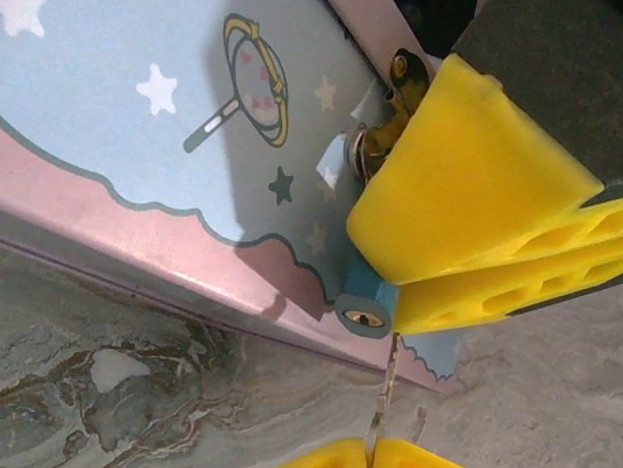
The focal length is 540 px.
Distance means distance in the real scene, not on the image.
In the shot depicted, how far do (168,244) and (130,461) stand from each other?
5.36 inches

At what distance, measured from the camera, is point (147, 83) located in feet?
0.27

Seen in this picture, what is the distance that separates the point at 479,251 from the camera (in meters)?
0.09

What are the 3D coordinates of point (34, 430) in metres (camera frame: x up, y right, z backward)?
(-0.067, -0.093, -0.184)

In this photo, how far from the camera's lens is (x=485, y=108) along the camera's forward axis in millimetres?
88

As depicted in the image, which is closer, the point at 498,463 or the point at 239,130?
the point at 239,130

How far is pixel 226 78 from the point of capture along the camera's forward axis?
0.09 metres

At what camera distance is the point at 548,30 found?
92 mm

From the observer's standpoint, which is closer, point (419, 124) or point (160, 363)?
point (419, 124)

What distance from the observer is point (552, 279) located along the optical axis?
11.2 centimetres

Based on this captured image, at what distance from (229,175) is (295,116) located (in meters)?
0.02

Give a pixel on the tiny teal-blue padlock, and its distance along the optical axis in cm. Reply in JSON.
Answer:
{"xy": [363, 309], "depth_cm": 10.3}

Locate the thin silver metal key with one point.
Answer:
(386,389)

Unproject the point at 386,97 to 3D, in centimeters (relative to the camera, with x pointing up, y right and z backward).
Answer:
(3.2, 1.8, -12.9)

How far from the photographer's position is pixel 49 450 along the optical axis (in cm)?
18.2

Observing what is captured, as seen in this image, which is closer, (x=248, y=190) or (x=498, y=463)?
(x=248, y=190)

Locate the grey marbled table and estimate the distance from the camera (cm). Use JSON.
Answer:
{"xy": [82, 393], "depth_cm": 20.1}

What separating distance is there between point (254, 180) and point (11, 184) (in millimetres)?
39

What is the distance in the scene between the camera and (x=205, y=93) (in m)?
0.09

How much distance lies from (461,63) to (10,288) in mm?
199
